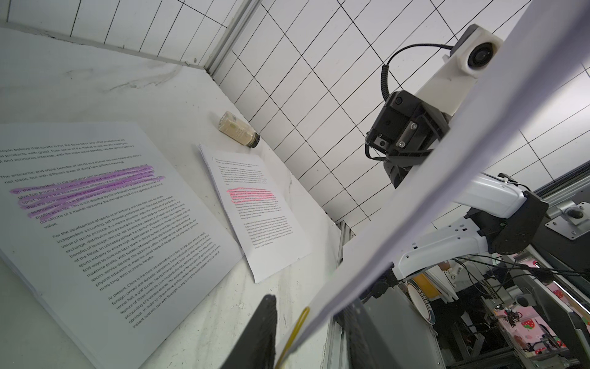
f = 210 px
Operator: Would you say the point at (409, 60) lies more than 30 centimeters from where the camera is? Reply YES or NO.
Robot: YES.
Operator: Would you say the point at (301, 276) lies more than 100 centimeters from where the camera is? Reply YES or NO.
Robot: NO.
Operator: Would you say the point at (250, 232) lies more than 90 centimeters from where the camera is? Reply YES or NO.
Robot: NO.
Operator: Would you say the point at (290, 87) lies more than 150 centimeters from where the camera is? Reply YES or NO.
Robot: NO.
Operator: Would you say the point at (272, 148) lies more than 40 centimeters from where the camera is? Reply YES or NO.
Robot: YES.
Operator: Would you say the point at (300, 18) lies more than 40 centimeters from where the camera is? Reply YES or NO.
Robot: YES.
